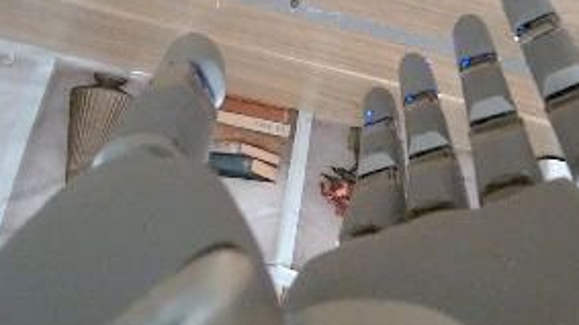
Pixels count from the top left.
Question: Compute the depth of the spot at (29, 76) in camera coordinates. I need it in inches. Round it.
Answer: 22 inches.

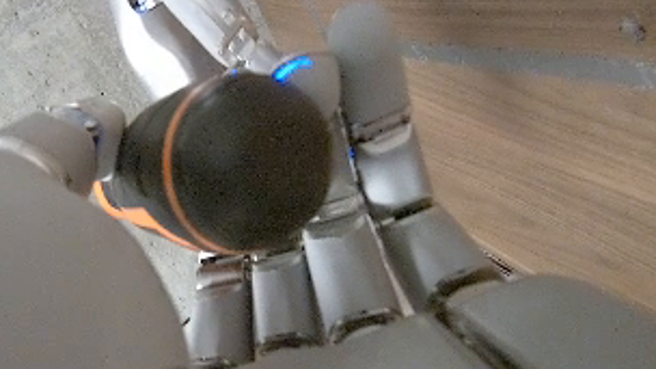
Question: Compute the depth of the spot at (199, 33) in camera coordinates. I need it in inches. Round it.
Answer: 10 inches.

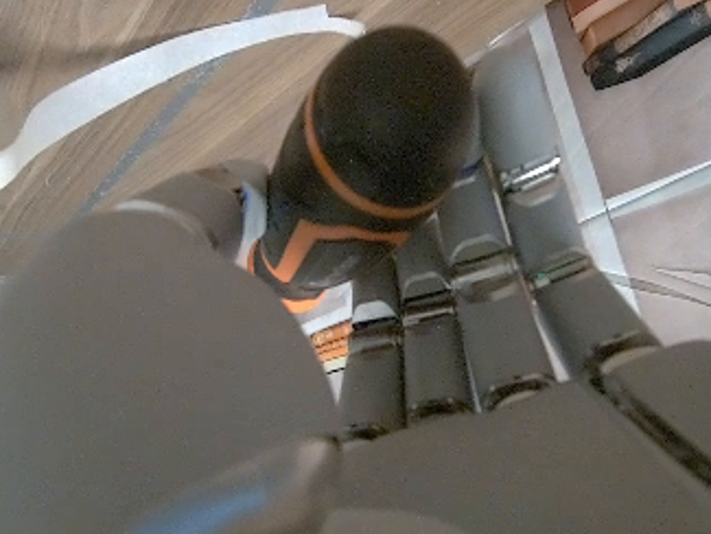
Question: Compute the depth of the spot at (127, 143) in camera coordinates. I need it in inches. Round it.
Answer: 20 inches.

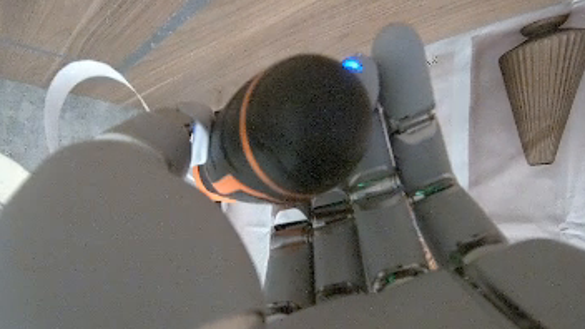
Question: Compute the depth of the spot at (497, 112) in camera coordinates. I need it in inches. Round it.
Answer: 17 inches.

